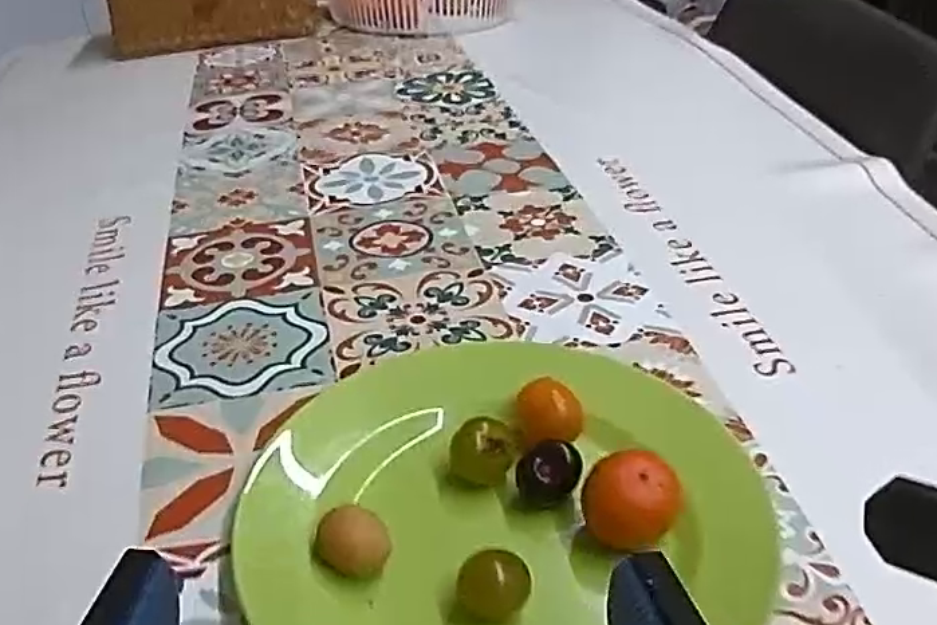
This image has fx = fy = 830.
> In terms of width, is the mandarin smaller than 0.02 m?
[a] No
[b] Yes
a
> camera fixed. does the mandarin move left or right to get centred horizontally?
[a] left
[b] right
a
